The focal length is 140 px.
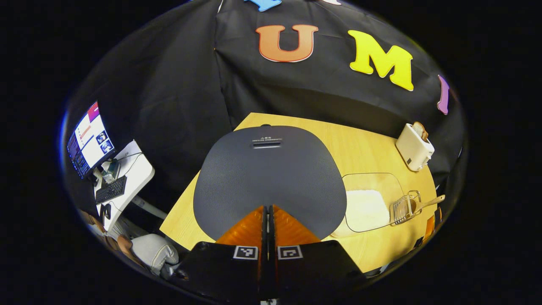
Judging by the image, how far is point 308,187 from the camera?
17.1 cm

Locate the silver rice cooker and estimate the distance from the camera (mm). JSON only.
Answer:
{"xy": [269, 177], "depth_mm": 184}

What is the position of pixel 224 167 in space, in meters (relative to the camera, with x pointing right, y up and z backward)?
(-0.071, -0.025, -0.197)

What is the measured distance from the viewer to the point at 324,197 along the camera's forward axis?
159mm

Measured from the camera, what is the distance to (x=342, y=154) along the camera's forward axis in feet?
1.564

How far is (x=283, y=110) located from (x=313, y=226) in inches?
27.27

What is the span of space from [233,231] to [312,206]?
0.105 m

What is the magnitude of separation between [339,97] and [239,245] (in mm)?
679

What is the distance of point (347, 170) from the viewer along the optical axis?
16.38 inches

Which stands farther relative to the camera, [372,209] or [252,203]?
[372,209]

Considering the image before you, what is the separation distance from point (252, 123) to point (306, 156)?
54.4 centimetres

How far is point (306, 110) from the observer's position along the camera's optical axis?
65.7cm

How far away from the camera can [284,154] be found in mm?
212

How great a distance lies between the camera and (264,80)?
61.0cm

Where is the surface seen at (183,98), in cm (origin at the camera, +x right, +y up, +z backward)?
(-49.9, 36.6, -59.7)

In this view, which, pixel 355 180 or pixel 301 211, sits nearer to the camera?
pixel 301 211

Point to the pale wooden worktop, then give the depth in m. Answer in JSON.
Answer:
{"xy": [368, 144], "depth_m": 0.511}

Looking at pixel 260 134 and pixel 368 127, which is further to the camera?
pixel 368 127

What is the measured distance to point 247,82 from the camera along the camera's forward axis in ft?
2.151
